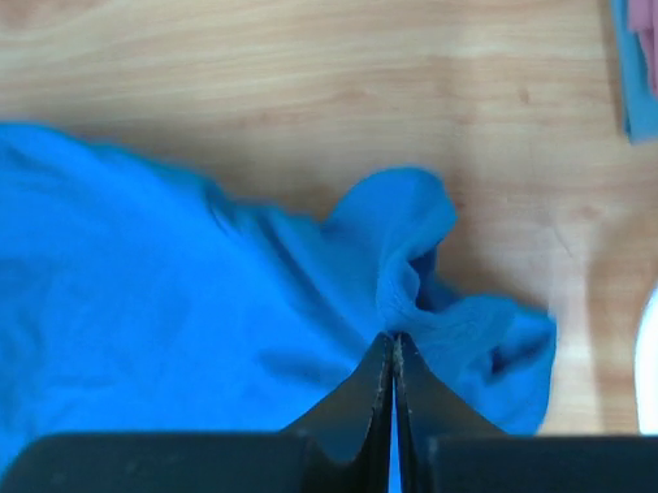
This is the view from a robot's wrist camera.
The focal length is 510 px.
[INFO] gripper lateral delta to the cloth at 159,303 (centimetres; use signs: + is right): -16.8
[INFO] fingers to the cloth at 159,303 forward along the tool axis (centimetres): 13.4
